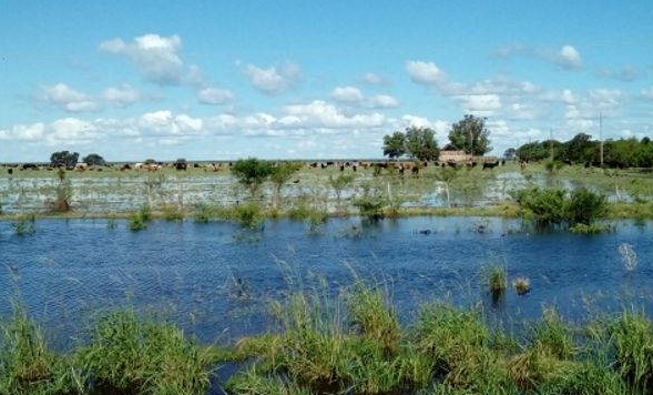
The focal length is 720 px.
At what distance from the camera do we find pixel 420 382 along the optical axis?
1168 centimetres

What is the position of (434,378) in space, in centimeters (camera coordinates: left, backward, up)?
(-178, -1196, -300)

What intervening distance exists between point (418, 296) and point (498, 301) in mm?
2002

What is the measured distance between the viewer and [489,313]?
1674 cm

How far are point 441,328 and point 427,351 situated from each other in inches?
19.0

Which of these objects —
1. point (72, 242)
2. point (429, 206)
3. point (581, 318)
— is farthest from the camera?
point (429, 206)

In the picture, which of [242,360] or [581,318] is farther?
[581,318]

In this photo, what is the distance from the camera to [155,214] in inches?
1579

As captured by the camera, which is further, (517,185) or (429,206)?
(517,185)

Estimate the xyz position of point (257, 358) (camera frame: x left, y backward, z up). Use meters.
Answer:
(1.24, -13.09, -2.92)

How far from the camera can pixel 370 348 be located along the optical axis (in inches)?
473

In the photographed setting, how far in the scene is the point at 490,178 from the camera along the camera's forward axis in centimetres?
7231

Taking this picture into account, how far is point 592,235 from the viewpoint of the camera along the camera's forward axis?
3025cm

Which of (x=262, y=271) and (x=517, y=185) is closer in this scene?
(x=262, y=271)

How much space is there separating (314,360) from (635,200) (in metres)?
33.4

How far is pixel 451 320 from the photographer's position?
12053 mm

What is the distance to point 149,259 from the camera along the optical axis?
2629 centimetres

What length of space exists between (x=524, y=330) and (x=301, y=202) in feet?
97.9

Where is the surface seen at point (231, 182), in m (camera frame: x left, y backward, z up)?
(9.61, -72.95, 1.51)

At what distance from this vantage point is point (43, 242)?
103 ft

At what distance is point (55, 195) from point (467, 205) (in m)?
31.5

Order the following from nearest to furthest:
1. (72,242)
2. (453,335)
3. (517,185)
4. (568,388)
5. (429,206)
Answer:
(568,388), (453,335), (72,242), (429,206), (517,185)

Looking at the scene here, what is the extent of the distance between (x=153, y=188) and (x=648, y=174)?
1757 inches
